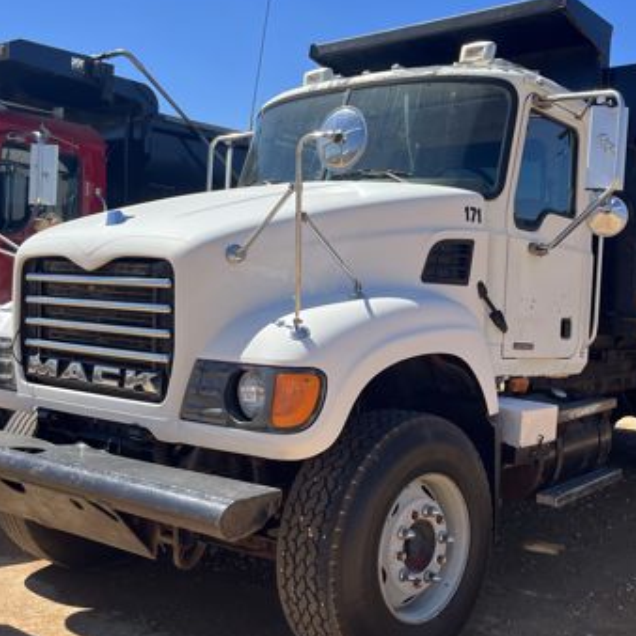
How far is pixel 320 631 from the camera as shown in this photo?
3.17 m

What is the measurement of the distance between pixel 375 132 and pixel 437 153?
1.27ft

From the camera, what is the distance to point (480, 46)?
4.62m

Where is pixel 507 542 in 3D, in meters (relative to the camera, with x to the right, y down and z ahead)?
(1.18, 1.41, 5.26)

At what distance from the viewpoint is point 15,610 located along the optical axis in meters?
4.26

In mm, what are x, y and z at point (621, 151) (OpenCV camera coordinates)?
(1485, -817, 4108)

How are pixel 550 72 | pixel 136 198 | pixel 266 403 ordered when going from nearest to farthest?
pixel 266 403 < pixel 550 72 < pixel 136 198

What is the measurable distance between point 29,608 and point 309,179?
2.55 metres

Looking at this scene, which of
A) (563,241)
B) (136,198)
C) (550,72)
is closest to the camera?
(563,241)

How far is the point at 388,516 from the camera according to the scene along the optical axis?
332 centimetres

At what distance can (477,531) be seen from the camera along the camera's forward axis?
12.1 ft

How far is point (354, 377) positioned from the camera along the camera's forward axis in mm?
3151

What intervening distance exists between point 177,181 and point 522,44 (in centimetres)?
372

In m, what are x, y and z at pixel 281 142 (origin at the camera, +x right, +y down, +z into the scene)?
(-0.21, -1.02, 5.09)

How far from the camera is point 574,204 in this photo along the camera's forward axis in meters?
4.89

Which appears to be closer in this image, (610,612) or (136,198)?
(610,612)

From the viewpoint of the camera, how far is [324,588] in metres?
3.11

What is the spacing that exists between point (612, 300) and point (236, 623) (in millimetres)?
3201

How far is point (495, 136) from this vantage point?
4.33 m

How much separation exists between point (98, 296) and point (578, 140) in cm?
285

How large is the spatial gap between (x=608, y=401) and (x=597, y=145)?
6.26 ft
